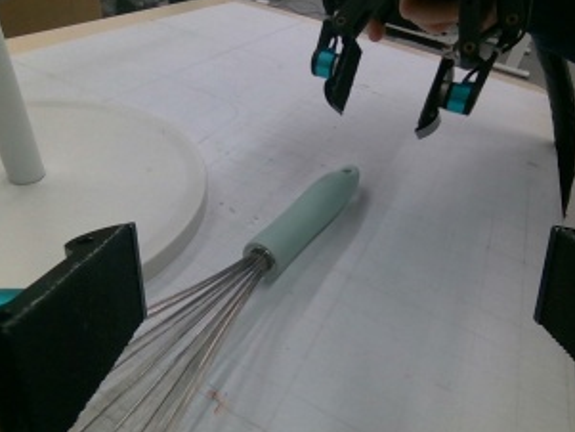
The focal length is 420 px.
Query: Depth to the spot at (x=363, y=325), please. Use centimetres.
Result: 21.0 cm
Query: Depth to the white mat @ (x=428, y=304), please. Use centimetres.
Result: 22.8 cm
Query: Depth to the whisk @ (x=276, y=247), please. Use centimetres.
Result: 20.8 cm
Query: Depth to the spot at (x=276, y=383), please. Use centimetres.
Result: 17.9 cm
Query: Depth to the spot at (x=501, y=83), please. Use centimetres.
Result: 57.6 cm
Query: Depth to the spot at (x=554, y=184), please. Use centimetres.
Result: 36.1 cm
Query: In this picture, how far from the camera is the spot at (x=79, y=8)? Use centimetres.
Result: 175.5 cm
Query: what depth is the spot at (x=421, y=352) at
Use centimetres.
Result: 20.2 cm
